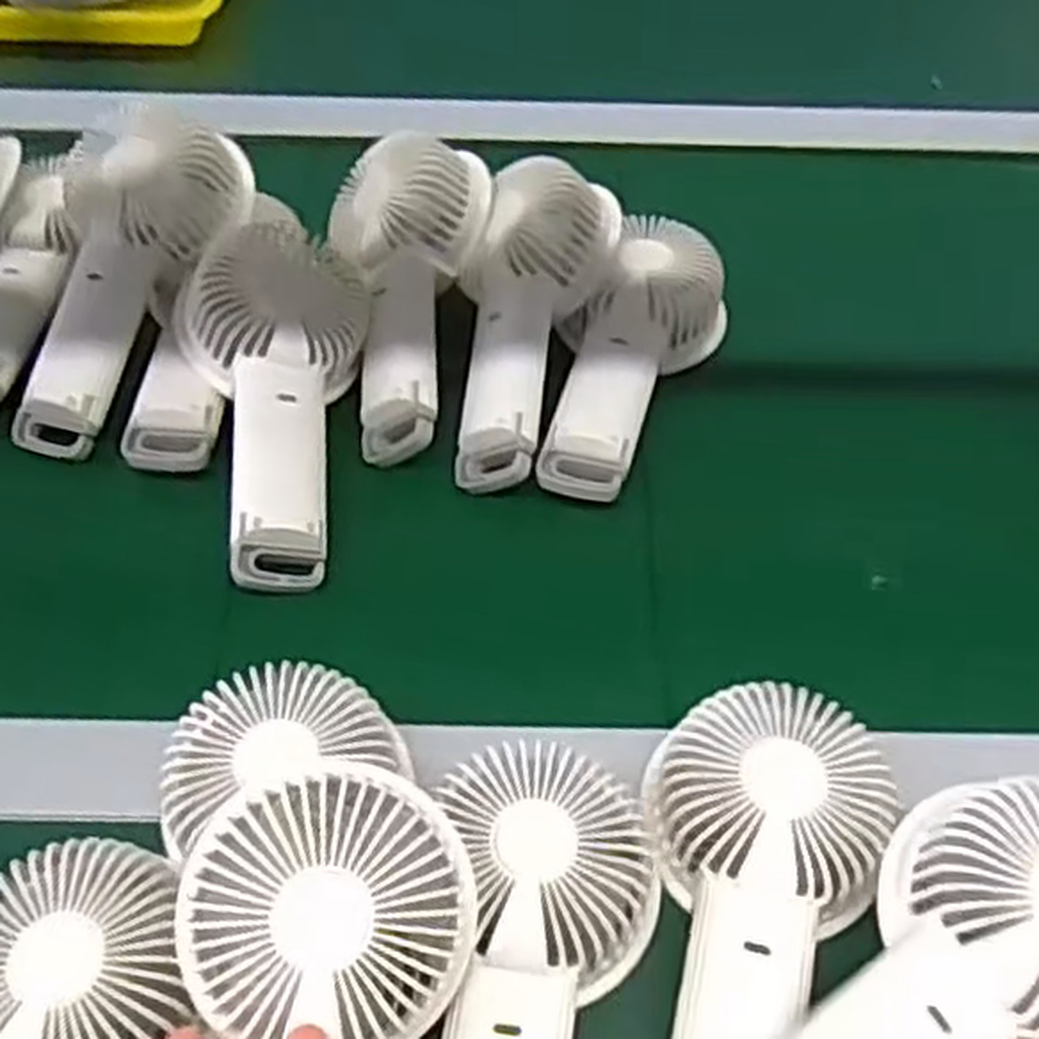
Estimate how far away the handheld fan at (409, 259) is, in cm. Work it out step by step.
Opposite edges: (442, 141), (364, 460)
Actual size ≈ 16.3 cm
Size in the image = √((442 - 364)² + (460 - 141)²) = 328 px
Focal length ≈ 1120 px
Distance from the camera = focal length · actual size / size in the image = 1120 · 16.3 / 328 = 55.7 cm
